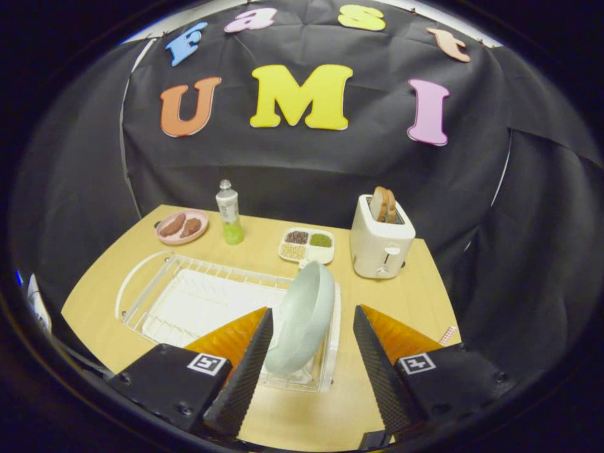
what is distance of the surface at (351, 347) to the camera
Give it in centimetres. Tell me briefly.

Somewhere near 33.7cm.

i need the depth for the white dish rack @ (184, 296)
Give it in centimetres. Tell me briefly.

40.1cm, roughly.

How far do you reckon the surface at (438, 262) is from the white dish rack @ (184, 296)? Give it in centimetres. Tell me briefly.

They're about 106.0cm apart.

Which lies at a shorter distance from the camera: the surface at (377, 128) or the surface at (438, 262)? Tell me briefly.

The closer one is the surface at (377, 128).

